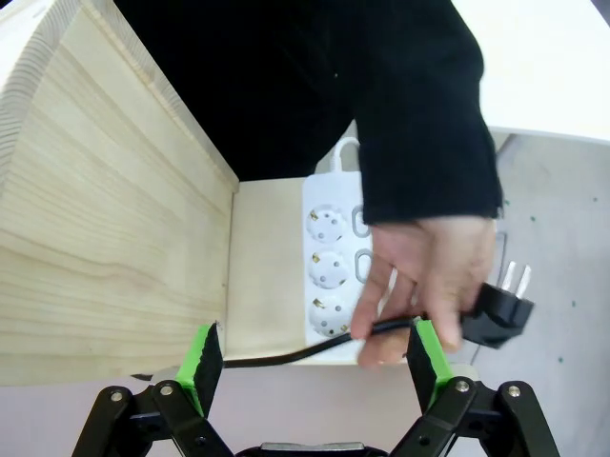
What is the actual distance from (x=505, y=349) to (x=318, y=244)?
120.7 cm

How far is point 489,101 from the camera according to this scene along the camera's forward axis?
449mm

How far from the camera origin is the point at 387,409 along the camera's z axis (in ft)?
1.130

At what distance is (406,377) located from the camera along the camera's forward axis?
35.3 centimetres

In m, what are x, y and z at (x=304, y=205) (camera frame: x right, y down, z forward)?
(-0.001, -0.029, 0.327)

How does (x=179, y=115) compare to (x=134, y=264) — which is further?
(x=179, y=115)

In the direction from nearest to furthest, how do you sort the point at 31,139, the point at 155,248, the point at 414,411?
the point at 31,139, the point at 155,248, the point at 414,411

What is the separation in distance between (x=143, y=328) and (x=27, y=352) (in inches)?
3.75

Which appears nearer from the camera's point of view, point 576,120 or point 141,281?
point 141,281

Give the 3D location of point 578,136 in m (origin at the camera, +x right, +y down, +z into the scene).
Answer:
(0.444, -0.162, 0.420)

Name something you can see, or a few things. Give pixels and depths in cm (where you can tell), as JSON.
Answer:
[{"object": "power strip", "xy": [332, 257], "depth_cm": 30.7}, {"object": "cable", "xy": [315, 349]}]

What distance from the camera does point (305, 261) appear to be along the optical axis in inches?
12.24

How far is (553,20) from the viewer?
49.5 centimetres

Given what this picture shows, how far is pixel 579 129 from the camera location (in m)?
0.420

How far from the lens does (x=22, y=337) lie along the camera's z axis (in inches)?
3.92

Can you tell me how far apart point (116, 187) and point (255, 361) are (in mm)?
220

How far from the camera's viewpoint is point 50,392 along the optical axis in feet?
1.288

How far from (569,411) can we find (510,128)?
1.351 meters
